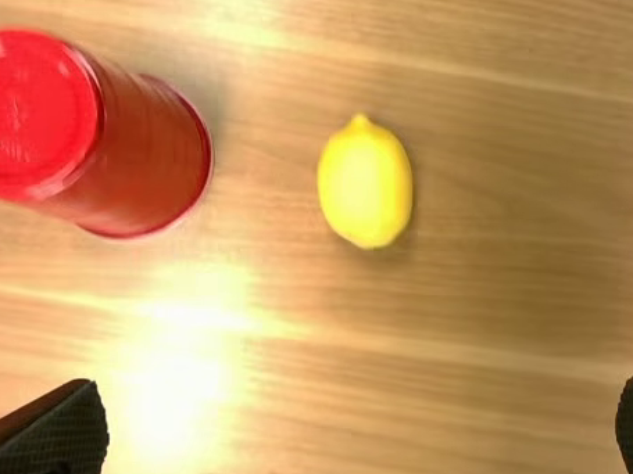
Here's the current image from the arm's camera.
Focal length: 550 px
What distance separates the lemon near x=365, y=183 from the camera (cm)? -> 26.6 cm
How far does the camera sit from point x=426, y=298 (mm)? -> 310 mm
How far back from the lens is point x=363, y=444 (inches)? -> 12.2 in
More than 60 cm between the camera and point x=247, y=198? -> Nope
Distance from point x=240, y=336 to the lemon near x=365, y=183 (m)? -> 0.115 m
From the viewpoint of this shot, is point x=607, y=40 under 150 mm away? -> Nope
